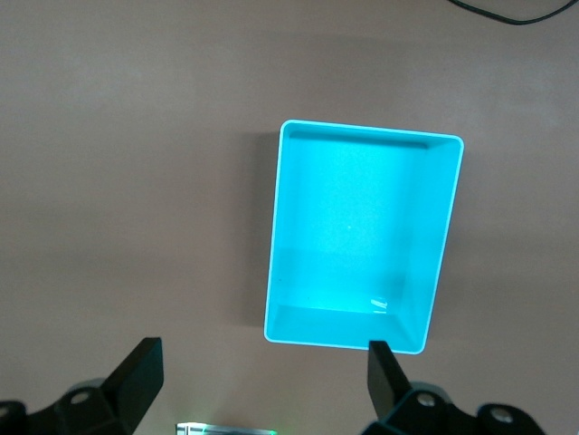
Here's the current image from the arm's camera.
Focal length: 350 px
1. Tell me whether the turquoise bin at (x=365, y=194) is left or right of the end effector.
right
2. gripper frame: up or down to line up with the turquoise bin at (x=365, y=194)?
up
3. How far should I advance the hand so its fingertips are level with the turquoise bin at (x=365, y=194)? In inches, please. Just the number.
15.2
